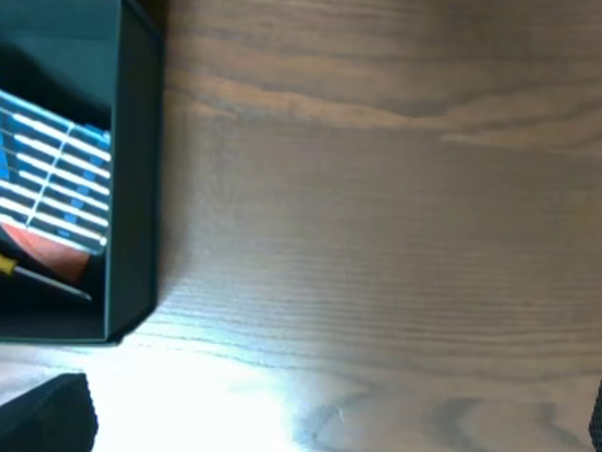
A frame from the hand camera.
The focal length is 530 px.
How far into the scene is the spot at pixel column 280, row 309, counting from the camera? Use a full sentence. The camera is separated from the spot at pixel column 280, row 309 by 14.2 in.
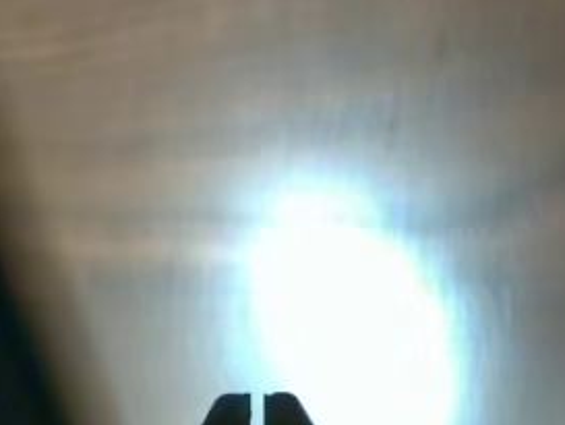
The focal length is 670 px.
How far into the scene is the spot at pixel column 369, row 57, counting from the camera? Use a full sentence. The camera is separated from the spot at pixel column 369, row 57 by 7.0 in.
